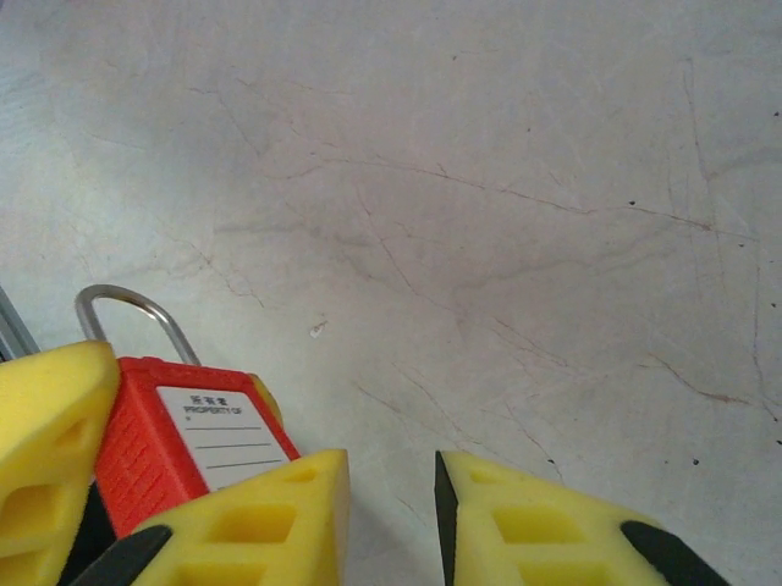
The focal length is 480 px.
**Tell me if the red padlock @ (x=193, y=427) is on the left or right side of the fingertips as seen in the image.
A: left
B: right**
A

**To be at the red padlock @ (x=193, y=427), must the silver shackle @ (x=166, y=318) go farther from the camera or closer to it?
A: farther
B: closer**
B

**Should the gripper move right or left so that it ends up farther from the silver shackle @ (x=166, y=318)?
A: right
B: left**
A

**Should the silver shackle @ (x=166, y=318) go down or up in the frame in order to reach the red padlock @ (x=193, y=427)?
A: up
B: down**
B

